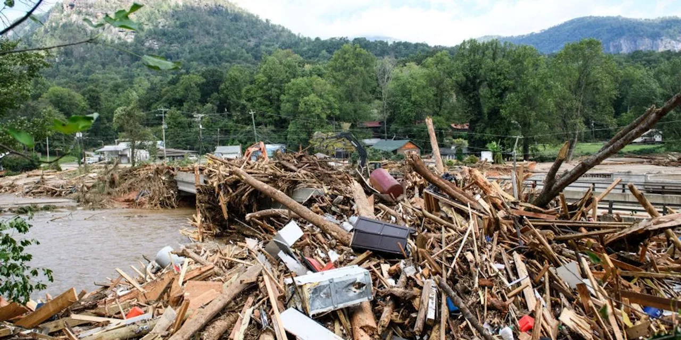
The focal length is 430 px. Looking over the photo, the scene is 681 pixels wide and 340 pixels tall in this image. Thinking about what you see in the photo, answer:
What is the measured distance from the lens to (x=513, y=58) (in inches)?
2117

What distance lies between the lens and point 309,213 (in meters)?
9.74

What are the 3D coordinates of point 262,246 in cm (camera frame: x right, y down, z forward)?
(-173, 169, 959)

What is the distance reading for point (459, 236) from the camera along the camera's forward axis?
748 cm

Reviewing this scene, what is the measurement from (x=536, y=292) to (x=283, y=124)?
205 feet

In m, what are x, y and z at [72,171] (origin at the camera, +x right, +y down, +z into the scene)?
(-25.31, 0.18, 40.84)

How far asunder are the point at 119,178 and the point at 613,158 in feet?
143

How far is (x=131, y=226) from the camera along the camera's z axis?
20984mm

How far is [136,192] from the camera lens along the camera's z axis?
94.4 feet

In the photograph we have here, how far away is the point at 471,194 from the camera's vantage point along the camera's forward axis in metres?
9.35

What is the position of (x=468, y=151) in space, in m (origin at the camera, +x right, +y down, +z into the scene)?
(15.68, -2.24, 52.84)

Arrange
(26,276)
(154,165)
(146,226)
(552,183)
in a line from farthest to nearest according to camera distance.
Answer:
1. (154,165)
2. (146,226)
3. (552,183)
4. (26,276)

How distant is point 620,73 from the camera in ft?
179

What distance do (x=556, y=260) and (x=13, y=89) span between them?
43.5 feet

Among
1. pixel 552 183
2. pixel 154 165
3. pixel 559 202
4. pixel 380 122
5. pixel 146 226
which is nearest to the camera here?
pixel 552 183

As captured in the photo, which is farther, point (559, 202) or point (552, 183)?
point (559, 202)

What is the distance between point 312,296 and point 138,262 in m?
9.96

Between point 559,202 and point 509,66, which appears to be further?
point 509,66

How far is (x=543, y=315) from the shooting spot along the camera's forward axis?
220 inches

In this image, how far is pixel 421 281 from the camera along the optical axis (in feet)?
20.7

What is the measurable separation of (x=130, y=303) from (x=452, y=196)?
612 centimetres

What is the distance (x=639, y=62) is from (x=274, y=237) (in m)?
92.8
